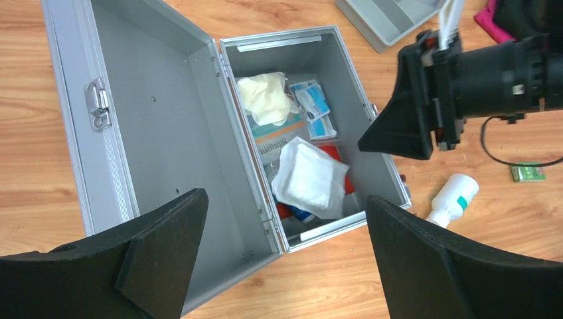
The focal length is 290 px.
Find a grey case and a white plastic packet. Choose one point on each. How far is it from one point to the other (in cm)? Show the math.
Grey case: at (159, 135), depth: about 24.6 cm
White plastic packet: at (307, 183), depth: about 37.0 cm
Difference across the image: about 14.5 cm
Depth difference = 37.0 - 24.6 = 12.4 cm
Total distance = sqrt(difference across the image^2 + depth difference^2) = sqrt(14.5^2 + 12.4^2) = 19.1 cm
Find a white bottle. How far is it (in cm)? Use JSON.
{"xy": [460, 189], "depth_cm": 44.4}
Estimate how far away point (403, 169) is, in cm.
48.0
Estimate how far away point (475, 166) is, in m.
0.516
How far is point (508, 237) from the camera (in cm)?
49.1
